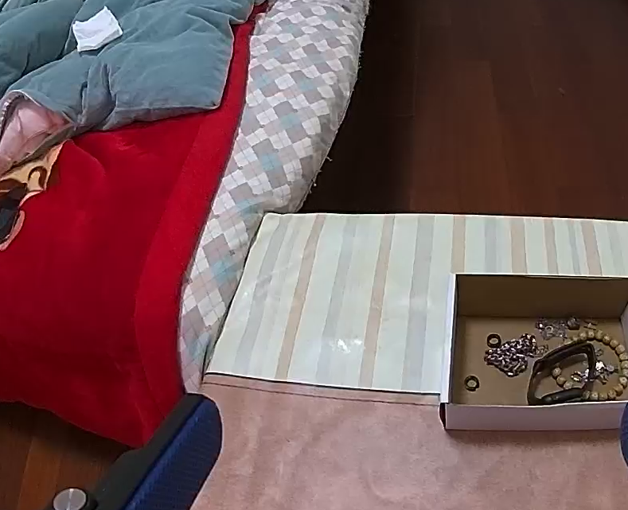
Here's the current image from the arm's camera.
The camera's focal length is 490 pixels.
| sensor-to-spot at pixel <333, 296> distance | 508 mm |
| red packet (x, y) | no red packet in this image |
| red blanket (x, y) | <40, 288> |
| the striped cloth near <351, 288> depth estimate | 508 mm |
